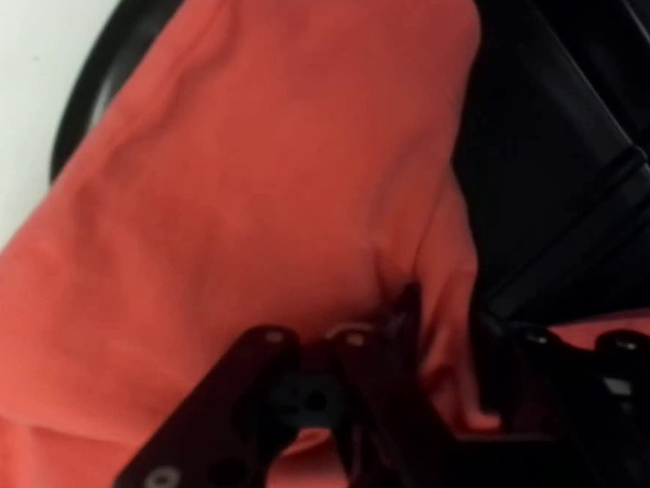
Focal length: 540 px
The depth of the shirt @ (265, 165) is 5.6 in.
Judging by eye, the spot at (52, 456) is 6.0 in from the camera.
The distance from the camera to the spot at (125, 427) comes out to 5.9 in.
